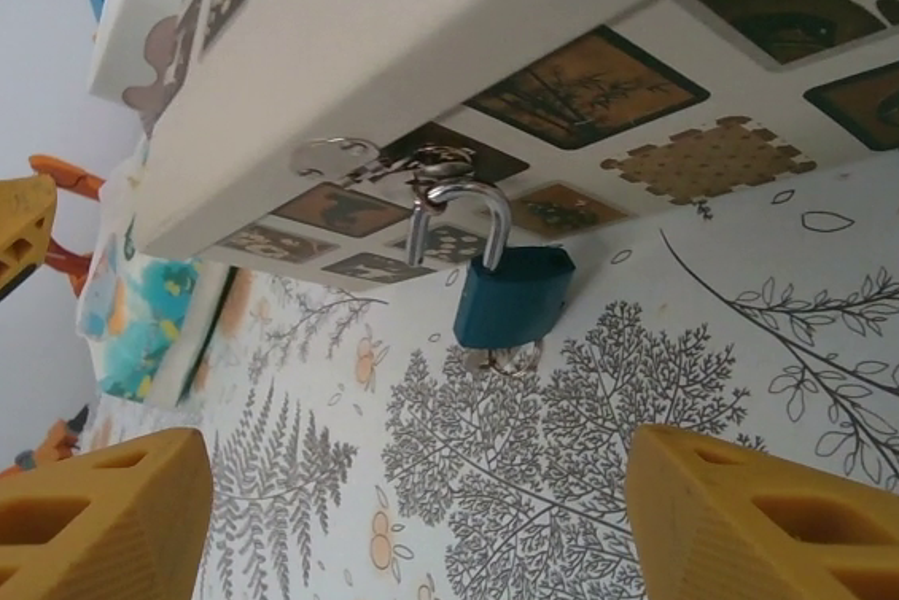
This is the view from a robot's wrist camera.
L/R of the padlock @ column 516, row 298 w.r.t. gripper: right
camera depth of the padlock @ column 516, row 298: 145 mm
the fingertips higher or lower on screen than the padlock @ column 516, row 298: lower
